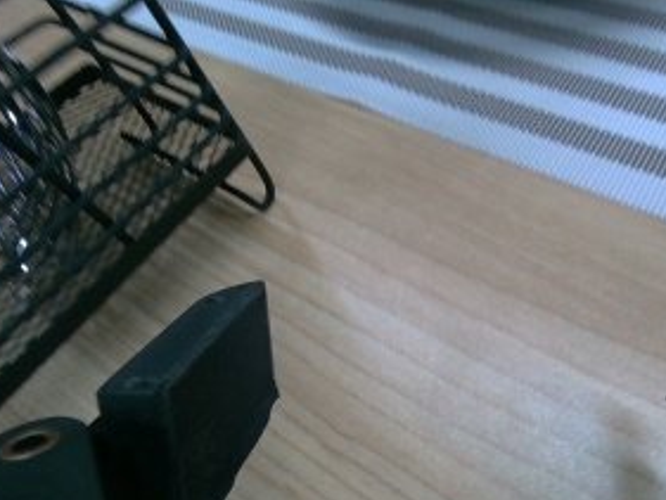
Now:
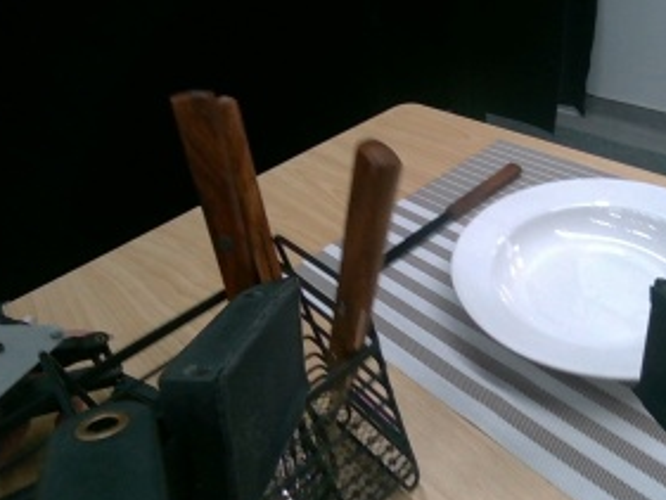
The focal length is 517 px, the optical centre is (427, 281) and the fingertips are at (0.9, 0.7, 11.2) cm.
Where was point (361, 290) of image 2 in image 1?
out of view
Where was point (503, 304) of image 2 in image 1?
out of view
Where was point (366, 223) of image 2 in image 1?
out of view
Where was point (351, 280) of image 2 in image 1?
out of view
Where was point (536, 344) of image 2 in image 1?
out of view
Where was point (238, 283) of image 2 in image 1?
out of view
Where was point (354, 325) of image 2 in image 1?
out of view
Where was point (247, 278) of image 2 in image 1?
out of view
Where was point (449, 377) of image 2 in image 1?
[309, 54]
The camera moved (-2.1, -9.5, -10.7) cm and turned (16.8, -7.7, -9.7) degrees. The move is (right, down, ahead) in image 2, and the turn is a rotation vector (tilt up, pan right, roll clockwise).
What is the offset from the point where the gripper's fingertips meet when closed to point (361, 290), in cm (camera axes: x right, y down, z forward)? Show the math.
In image 1: out of view, so can't triangulate
Estimated depth ≈ 17.4 cm
Right of the camera = (x - centre x) · depth / focal length = (361 - 427) · 17.4 / 517 = -2.2 cm
Down from the camera = (y - centre y) · depth / focal length = (290 - 281) · 17.4 / 517 = 0.3 cm
From the fingertips = (right, down, depth) - fingertips = (-2.2, 0.3, 17.4) - (0.9, 0.7, 11.2) = (-3.1, -0.4, 6.2) cm
Between the fingers? no
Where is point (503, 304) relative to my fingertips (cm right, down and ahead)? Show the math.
In image 1: out of view, so can't triangulate
Estimated depth ≈ 34.9 cm
Right of the camera = (x - centre x) · depth / focal length = (503 - 427) · 34.9 / 517 = 5.1 cm
Down from the camera = (y - centre y) · depth / focal length = (304 - 281) · 34.9 / 517 = 1.6 cm
From the fingertips = (right, down, depth) - fingertips = (5.1, 1.6, 34.9) - (0.9, 0.7, 11.2) = (4.2, 0.9, 23.7) cm
Between the fingers? no
